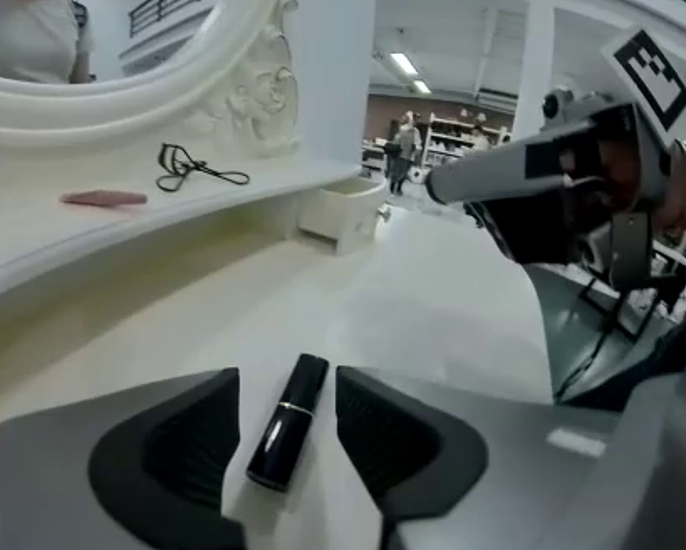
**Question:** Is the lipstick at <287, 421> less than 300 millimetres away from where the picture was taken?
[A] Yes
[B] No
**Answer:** A

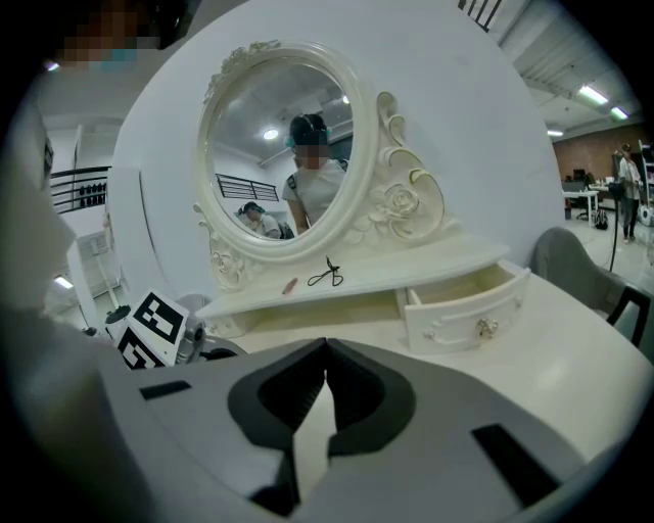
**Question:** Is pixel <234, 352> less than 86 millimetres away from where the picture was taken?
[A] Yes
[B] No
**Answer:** B

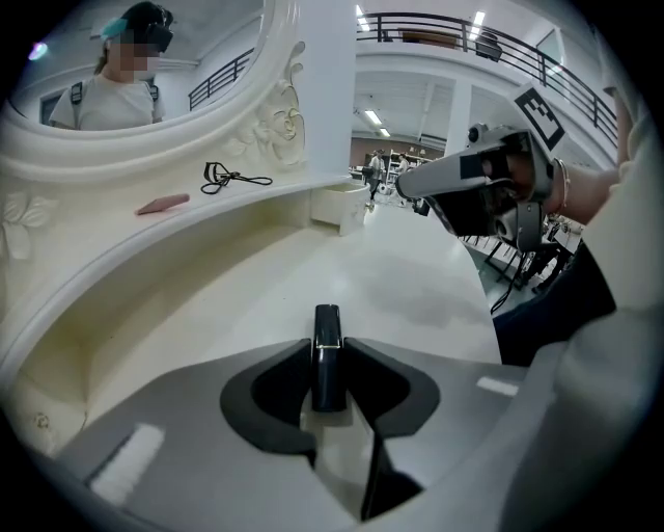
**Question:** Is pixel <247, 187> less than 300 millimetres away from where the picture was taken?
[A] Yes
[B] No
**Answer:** A

